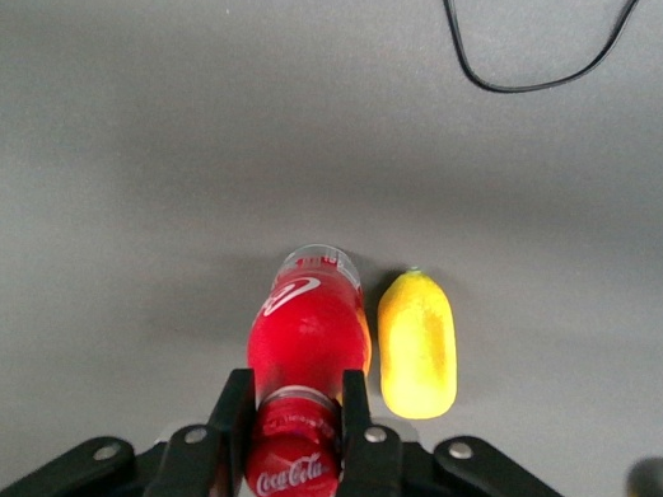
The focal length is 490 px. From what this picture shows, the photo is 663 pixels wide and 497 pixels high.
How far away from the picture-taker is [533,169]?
29.3cm

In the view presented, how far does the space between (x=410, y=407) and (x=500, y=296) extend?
0.091 meters

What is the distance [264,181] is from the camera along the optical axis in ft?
0.967

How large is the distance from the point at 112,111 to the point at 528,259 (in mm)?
268

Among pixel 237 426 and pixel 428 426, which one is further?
pixel 428 426

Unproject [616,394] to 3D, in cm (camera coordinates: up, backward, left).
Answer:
(-9.4, -32.0, -18.3)

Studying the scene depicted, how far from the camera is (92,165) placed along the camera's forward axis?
0.293 metres

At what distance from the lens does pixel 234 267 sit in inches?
12.00

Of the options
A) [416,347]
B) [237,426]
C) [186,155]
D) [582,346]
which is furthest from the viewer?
[582,346]

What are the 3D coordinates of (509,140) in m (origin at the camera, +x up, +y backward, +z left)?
(0.064, -0.290, -0.106)

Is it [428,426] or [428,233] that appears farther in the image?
[428,426]

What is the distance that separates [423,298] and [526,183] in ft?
0.321

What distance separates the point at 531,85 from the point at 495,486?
9.95 inches

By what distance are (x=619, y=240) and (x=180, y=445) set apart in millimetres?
289

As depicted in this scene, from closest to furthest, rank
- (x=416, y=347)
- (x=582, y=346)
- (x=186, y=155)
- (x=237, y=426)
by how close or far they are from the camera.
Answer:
(x=237, y=426) → (x=416, y=347) → (x=186, y=155) → (x=582, y=346)

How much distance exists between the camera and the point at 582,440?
32.6 centimetres

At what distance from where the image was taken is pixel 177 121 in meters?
0.288

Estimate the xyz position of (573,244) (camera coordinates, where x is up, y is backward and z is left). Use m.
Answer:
(0.003, -0.302, -0.148)

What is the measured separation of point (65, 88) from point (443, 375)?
27.5cm

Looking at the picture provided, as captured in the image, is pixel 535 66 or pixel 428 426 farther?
pixel 428 426

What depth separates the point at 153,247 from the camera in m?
0.303

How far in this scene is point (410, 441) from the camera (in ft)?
0.390

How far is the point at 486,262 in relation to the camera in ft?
0.996
